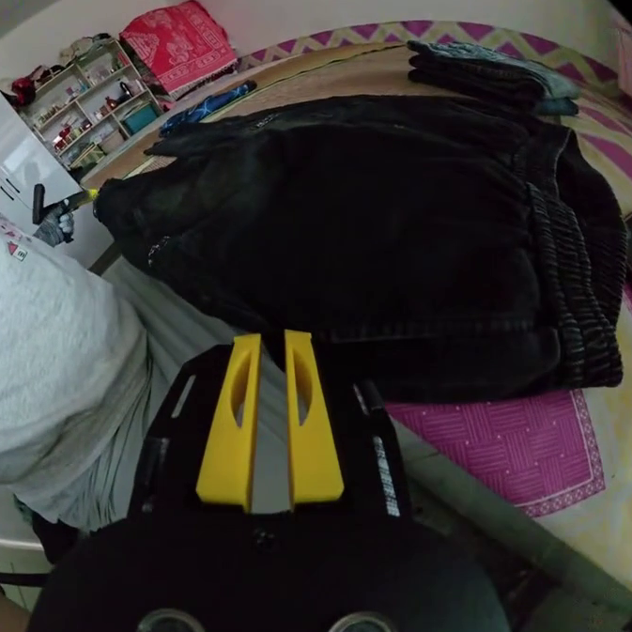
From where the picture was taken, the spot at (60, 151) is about 67 inches away.
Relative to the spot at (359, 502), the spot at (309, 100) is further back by 21 inches.
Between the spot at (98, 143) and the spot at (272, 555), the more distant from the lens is the spot at (98, 143).
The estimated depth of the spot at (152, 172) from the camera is 23 inches.
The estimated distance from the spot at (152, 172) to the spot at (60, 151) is 118 inches.
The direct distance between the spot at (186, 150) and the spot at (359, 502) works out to 33 inches.
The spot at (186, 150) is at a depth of 24 inches.
